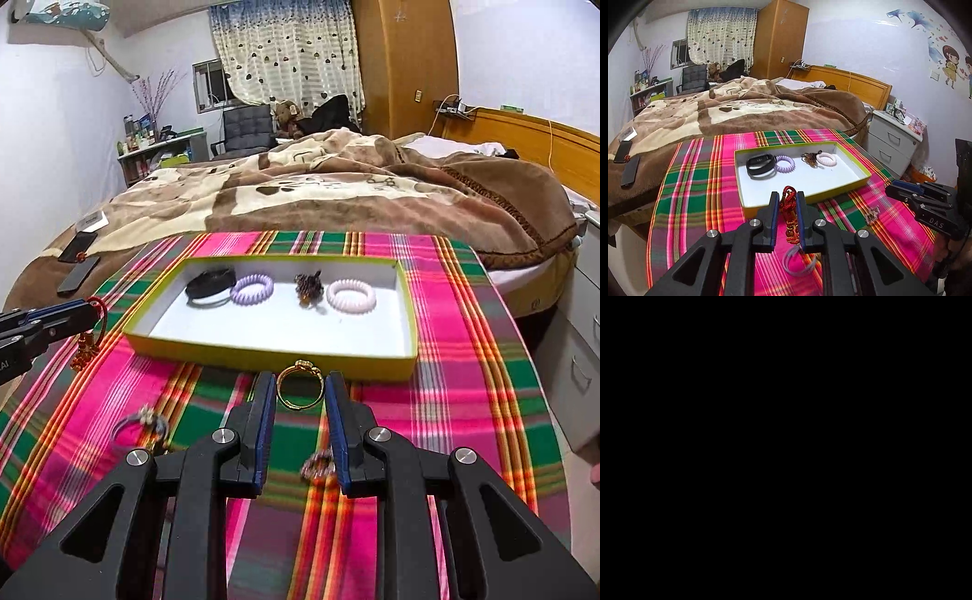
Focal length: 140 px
I'd like to know which is nearer the camera: the point at (737,77) or the plaid cloth at (699,182).
plaid cloth at (699,182)
Let me know the depth of the point at (794,261). Give it in cm. Just the number.
16
how about the point at (822,76), is it farther than 400 centimetres from the camera
(Y/N)
N
what is distance of the point at (782,135) to the camera
Give it in cm. Just the number.
44
